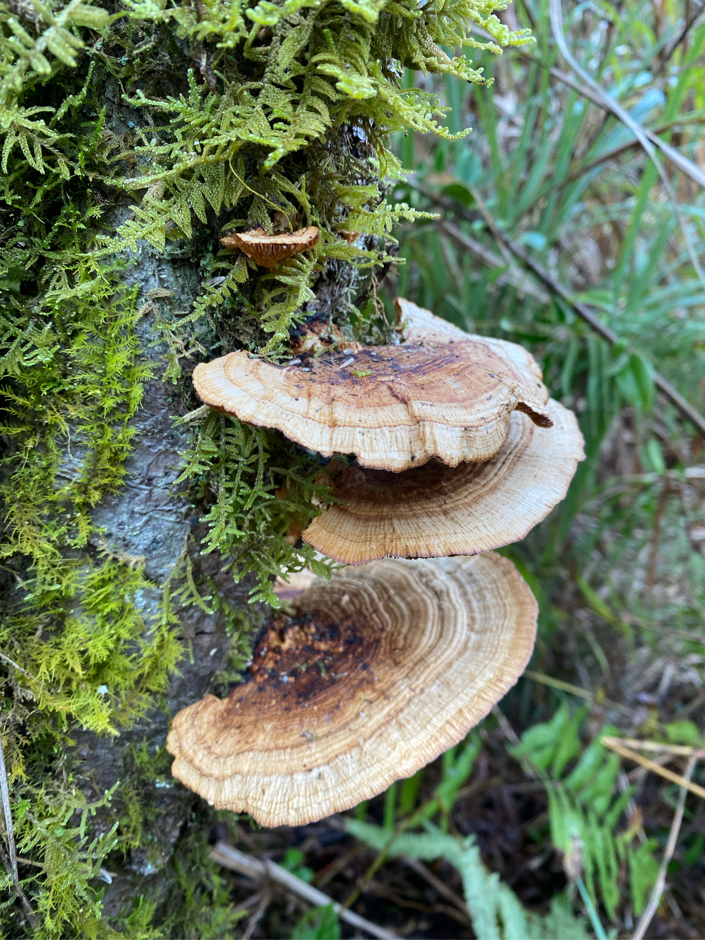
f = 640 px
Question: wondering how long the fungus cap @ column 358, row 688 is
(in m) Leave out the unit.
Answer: 0.090

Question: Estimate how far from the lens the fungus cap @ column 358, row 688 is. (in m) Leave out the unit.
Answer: 0.148

